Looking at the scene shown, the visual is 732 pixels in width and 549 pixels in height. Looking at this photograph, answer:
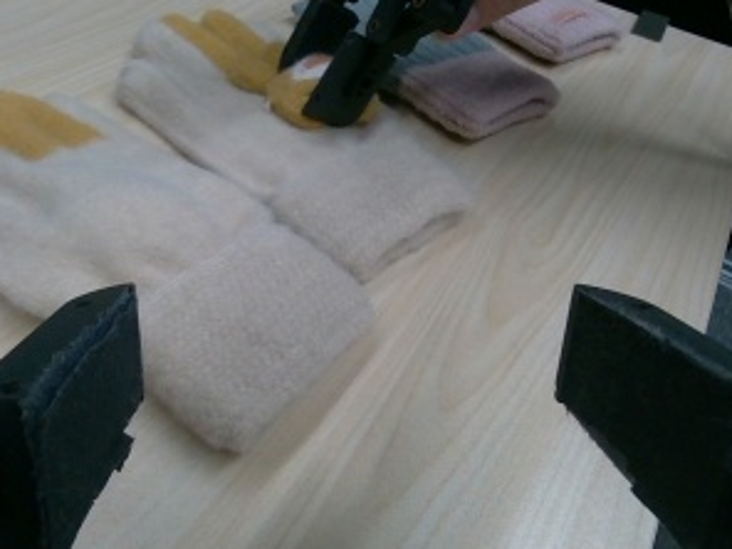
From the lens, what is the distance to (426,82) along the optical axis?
0.897ft

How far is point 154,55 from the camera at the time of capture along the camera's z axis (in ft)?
0.867

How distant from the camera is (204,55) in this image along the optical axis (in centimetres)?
26.4

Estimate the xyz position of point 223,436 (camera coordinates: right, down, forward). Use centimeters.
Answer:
(-3.9, 4.4, 14.2)

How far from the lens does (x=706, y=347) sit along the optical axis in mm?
78

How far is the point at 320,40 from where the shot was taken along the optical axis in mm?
246

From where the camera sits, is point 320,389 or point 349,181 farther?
point 349,181

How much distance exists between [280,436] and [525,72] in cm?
24.0

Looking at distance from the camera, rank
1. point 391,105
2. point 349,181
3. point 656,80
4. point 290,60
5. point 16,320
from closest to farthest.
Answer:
point 16,320 < point 349,181 < point 290,60 < point 391,105 < point 656,80

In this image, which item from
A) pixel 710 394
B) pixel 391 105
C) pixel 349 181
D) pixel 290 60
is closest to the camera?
pixel 710 394

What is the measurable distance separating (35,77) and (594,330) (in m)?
0.278

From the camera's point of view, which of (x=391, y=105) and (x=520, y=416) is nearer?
(x=520, y=416)

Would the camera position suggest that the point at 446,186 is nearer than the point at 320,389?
No

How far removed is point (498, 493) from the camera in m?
0.159

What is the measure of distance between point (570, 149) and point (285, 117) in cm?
14.9

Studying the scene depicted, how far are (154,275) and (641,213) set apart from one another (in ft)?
0.720

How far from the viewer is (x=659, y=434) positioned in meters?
0.080

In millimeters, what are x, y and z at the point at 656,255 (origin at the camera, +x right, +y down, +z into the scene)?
(123, -8, 244)

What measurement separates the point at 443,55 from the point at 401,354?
193 mm

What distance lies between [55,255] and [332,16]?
6.26 inches

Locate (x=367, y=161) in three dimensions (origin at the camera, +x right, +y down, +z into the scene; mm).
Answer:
(0, -49, 234)

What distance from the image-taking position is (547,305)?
0.213 metres

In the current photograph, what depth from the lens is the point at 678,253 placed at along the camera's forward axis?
249mm
